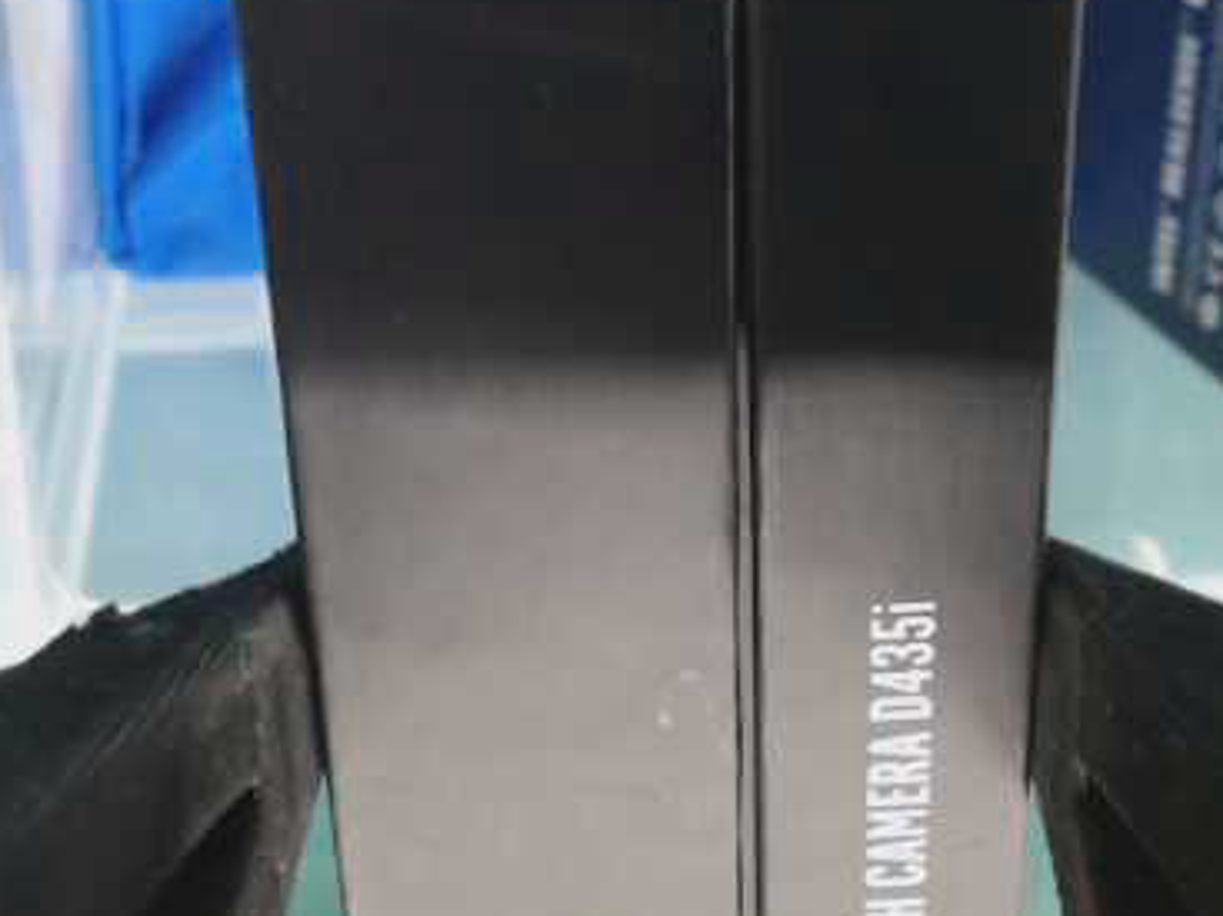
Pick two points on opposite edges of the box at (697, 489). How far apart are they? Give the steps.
Real size ≈ 5.3 cm
Edges: (298, 489), (1041, 489)
Size in the image = 1041 - 298 = 743 px
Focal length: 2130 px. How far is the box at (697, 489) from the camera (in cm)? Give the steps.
Depth = focal length × real size / size in the image = 2130 × 5.3 / 743 = 15.2 cm
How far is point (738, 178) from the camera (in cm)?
14.2
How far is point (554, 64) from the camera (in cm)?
13.8
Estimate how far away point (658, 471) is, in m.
0.150
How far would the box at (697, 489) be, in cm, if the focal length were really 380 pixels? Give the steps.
Depth = focal length × real size / size in the image = 380 × 5.3 / 743 = 2.7 cm
